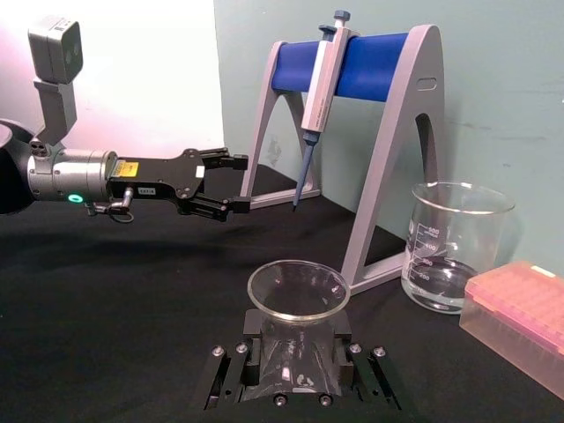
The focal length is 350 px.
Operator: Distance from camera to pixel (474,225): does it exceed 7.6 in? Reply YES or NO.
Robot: YES.
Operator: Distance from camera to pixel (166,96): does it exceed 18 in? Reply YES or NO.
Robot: YES.
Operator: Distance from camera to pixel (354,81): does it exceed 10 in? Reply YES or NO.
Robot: YES.
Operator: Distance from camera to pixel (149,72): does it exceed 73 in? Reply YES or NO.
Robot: NO.
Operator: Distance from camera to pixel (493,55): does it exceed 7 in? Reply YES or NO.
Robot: YES.
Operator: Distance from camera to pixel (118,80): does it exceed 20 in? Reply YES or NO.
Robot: YES.
